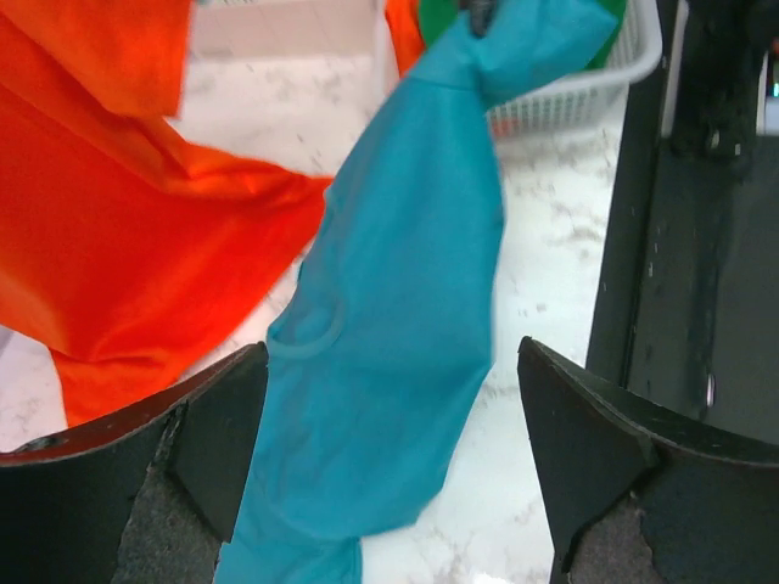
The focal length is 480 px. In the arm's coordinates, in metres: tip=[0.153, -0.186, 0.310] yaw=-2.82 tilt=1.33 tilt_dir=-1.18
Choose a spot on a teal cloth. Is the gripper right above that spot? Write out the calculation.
Teal cloth: pixel (360, 431)
Spot straight below the gripper: (496, 457)
Gap right in the image ≈ -0.108 m
Gap up in the image ≈ 0.021 m
Image right, in the arm's axes = (cos(yaw), sin(yaw)) = (cos(-2.82), sin(-2.82)) = (-0.949, -0.316)
Image up, in the arm's axes = (-sin(yaw), cos(yaw)) = (0.316, -0.949)
Move = gap right · image right + gap up · image up = -0.108 · (-0.949, -0.316) + 0.021 · (0.316, -0.949) = (0.109, 0.014) m
Goal = tip + move = (0.153, -0.186) + (0.109, 0.014) = (0.262, -0.172) m
Length of the move = √(0.109² + 0.014²) = 0.110 m
Lined up (within 0.02 m)? 0.110 ≥ 0.02, so no
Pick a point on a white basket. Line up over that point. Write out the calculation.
White basket: pixel (579, 97)
Spot straight below the gripper: (496, 457)
Gap right in the image ≈ 0.118 m
Gap up in the image ≈ 0.320 m
Image right, in the arm's axes = (cos(yaw), sin(yaw)) = (cos(-2.82), sin(-2.82)) = (-0.949, -0.316)
Image up, in the arm's axes = (-sin(yaw), cos(yaw)) = (0.316, -0.949)
Move = gap right · image right + gap up · image up = 0.118 · (-0.949, -0.316) + 0.320 · (0.316, -0.949) = (-0.011, -0.341) m
Goal = tip + move = (0.153, -0.186) + (-0.011, -0.341) = (0.142, -0.527) m
Length of the move = √((-0.011)² + (-0.341)²) = 0.341 m
Lined up already (within 0.02 m)? 0.341 ≥ 0.02, so no
